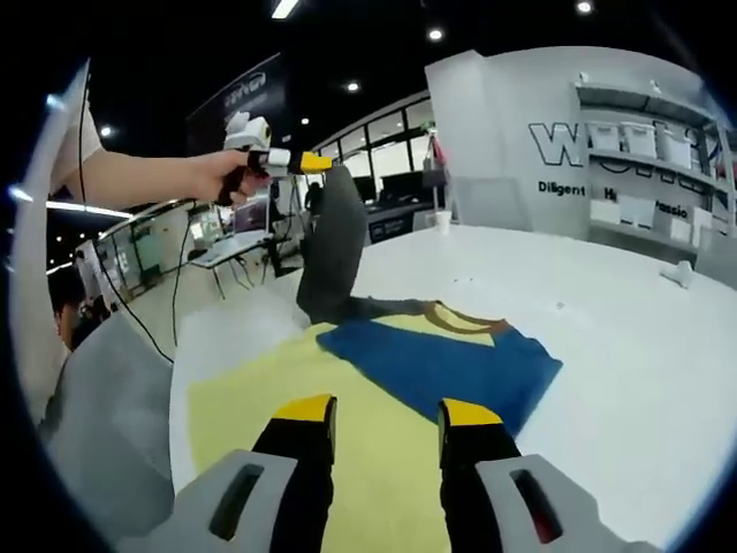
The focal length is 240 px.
Q1. Figure out whether point x=375, y=209 or point x=217, y=349 is nearer the camera. Answer in JSON.
A1. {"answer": "point x=217, y=349"}

Q2. Figure out whether point x=259, y=169 or point x=407, y=434 is nearer the camera. Answer in JSON.
A2. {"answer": "point x=407, y=434"}

Q3. Figure out whether point x=390, y=257 or point x=346, y=389 is nearer the camera. Answer in JSON.
A3. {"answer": "point x=346, y=389"}

